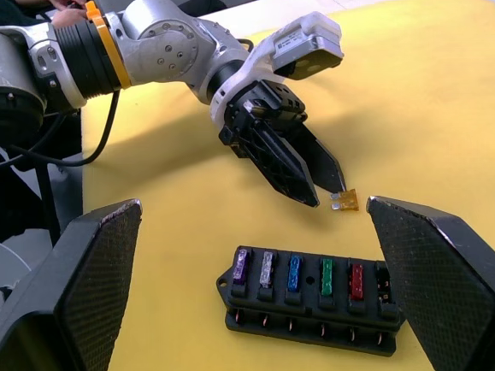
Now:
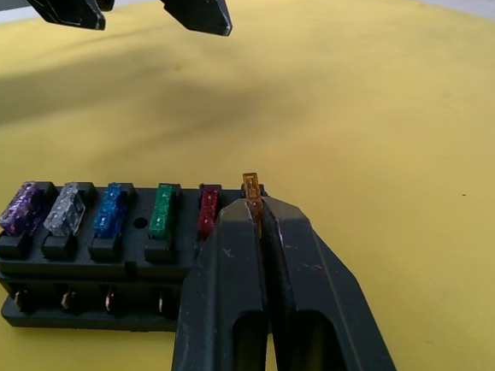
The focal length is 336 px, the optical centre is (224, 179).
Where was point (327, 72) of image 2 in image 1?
[434, 126]
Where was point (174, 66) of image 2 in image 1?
hidden
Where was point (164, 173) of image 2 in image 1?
[294, 224]
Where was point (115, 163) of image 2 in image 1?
[257, 211]
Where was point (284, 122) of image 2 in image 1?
[390, 183]
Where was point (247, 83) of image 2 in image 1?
[358, 136]
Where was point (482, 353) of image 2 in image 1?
out of view
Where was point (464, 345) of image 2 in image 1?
out of view
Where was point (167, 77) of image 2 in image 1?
hidden
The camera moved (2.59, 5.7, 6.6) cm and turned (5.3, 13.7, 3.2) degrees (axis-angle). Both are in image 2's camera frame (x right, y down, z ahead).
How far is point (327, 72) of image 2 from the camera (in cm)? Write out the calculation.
Match in image 1: (434, 126)
Lens distortion: small
With the camera's turn undone = (434, 126) rotated by (-5.3, -13.7, -3.2) degrees = (332, 153)
Parallax in y = 153 − 72 = 81 px
Pixels from centre = 153 − 179 = -26 px
Depth = (focal length × move down − pixels from centre × move ahead) / parallax = (336 × 5.7 − (-26) × 6.6) / 81 = (1915.2 − (-171.6)) / 81 = 2086.8 / 81 = 25.8 cm
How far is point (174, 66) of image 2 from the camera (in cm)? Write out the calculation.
Match in image 1: hidden, so can't triangulate
Depth by eye ≈ 26.8 cm
